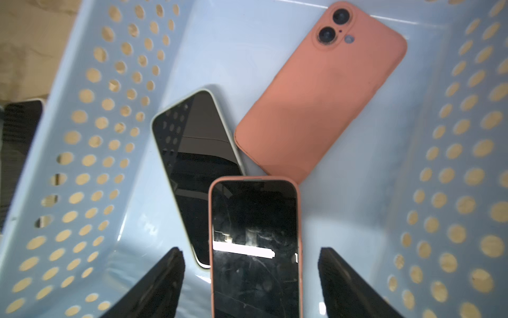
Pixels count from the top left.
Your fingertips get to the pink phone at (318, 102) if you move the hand 5.7 centimetres to the right, 5.9 centimetres up and 9.5 centimetres forward.
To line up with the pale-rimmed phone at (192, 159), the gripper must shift left.
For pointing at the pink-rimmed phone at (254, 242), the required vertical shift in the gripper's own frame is down.
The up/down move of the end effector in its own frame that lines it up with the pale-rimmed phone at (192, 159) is 0.9 centimetres up.
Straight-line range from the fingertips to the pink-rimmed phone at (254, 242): 5.4 centimetres.
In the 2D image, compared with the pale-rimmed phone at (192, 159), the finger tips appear lower.
